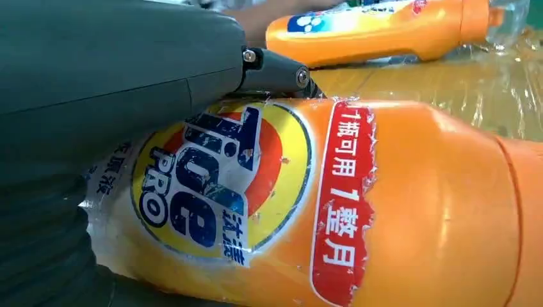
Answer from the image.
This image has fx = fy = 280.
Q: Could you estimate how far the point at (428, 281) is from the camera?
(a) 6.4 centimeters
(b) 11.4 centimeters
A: (a) 6.4 centimeters
